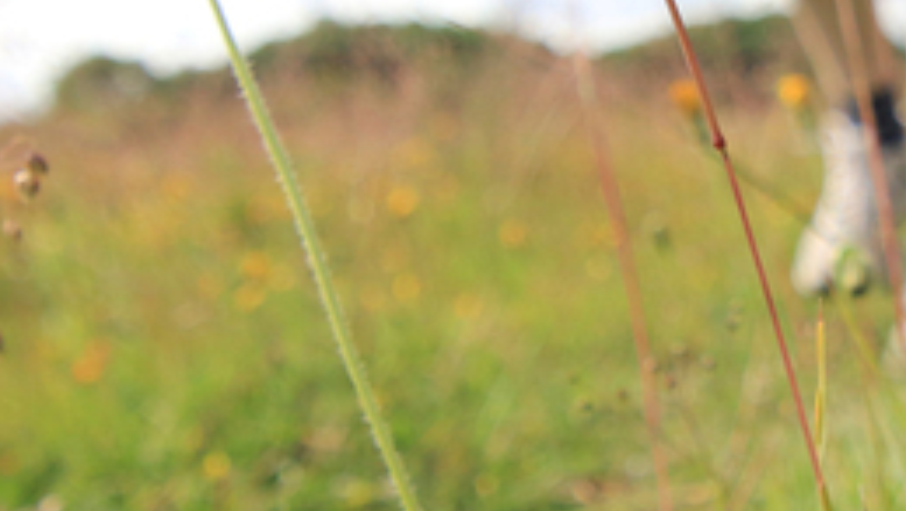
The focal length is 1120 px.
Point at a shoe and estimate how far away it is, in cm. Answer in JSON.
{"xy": [848, 211], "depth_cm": 117.1}
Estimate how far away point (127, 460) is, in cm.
105.7
